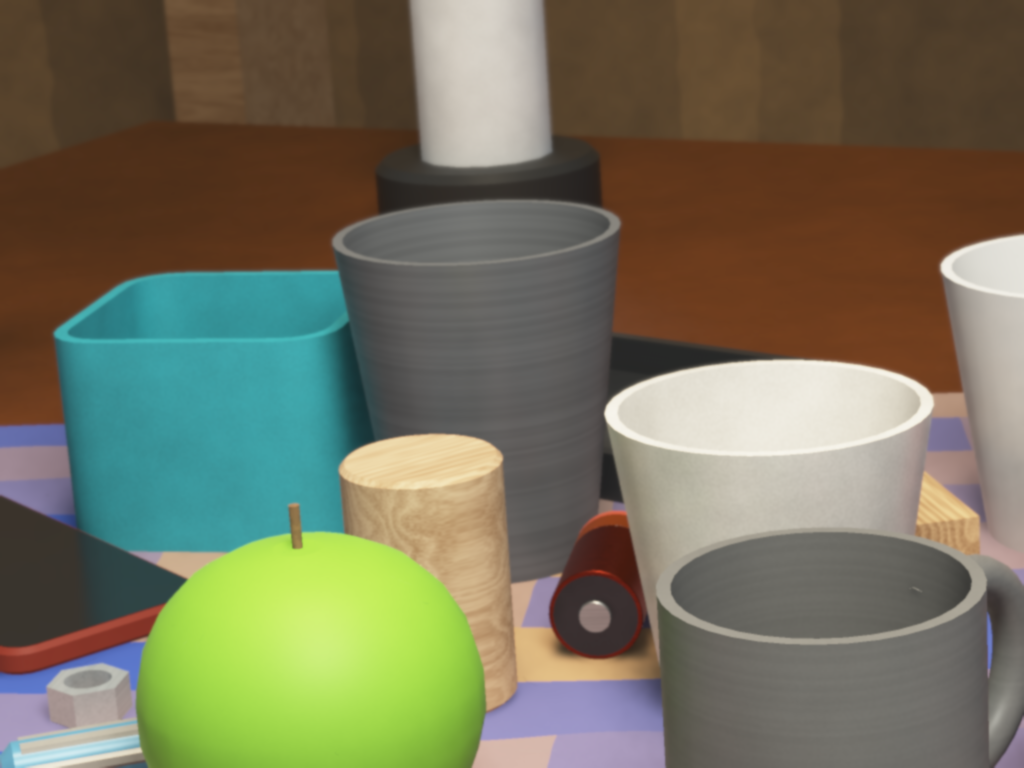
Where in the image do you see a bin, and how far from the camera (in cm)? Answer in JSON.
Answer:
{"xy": [210, 408], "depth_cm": 79.1}

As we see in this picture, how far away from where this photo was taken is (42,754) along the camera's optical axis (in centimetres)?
63.2

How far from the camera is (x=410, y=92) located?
133.83 inches

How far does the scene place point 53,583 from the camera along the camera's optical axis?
763 mm

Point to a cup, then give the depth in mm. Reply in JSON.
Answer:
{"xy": [494, 347], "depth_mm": 731}

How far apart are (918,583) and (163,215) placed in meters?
0.81

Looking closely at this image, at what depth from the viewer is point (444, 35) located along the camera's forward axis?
118.8cm

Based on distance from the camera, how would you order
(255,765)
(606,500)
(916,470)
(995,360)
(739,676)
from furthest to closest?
(606,500)
(995,360)
(916,470)
(255,765)
(739,676)

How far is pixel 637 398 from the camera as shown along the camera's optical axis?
0.66 meters

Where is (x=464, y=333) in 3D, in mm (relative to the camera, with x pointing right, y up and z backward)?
(-14, 14, -729)

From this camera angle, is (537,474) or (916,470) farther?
(537,474)

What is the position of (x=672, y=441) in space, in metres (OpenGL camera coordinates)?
(0.042, -0.015, -0.672)

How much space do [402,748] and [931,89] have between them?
2.89 m

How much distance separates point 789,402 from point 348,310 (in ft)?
0.49

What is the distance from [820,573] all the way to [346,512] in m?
0.15

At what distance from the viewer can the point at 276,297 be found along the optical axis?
2.850 feet

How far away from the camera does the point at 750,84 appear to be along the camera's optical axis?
3.37 meters

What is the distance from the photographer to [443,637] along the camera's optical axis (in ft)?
1.88

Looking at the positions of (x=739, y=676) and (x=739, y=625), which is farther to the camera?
(x=739, y=625)
